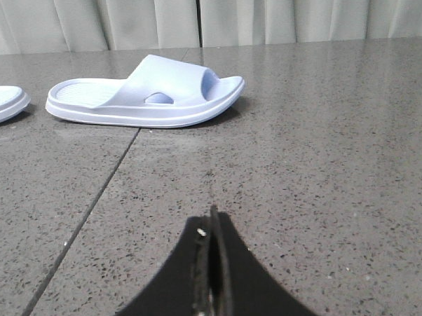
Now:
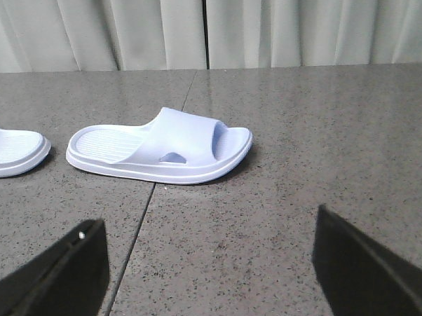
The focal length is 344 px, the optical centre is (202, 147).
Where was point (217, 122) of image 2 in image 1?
[207, 69]
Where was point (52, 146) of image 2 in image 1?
[33, 103]
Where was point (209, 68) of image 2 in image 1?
[202, 46]
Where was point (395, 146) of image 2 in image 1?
[397, 94]
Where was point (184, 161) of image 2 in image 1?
[171, 101]
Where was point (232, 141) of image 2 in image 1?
[223, 87]
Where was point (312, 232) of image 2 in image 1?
[310, 160]
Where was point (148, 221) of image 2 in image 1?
[130, 156]
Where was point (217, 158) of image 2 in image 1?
[207, 99]
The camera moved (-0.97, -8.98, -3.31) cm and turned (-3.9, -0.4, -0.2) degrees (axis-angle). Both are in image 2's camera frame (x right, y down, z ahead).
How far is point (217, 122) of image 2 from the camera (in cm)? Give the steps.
Match in image 1: (207, 69)
Lens distortion: small
Corrected for the turn = (207, 69) rotated by (3.9, 0.4, 0.2) degrees = (210, 44)
Shift in y = 44 - 122 = -78 px
Pixels from centre = 44 - 147 = -103 px
Depth = (focal length * move down - pixels from centre * move ahead) / shift = (344 * (-8.98) - (-103) * (-3.31)) / (-78) = (-3089.12 - 340.93) / (-78) = -3430.05 / (-78) = 44.0 cm
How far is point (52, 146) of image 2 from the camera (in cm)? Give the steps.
Match in image 1: (33, 103)
Lens distortion: small
Corrected for the turn = (33, 103) rotated by (3.9, 0.4, 0.2) degrees = (34, 79)
Shift in y = 79 - 146 = -67 px
Pixels from centre = 79 - 147 = -68 px
Depth = (focal length * move down - pixels from centre * move ahead) / shift = (344 * (-8.98) - (-68) * (-3.31)) / (-67) = (-3089.12 - 225.08) / (-67) = -3314.2 / (-67) = 49.5 cm
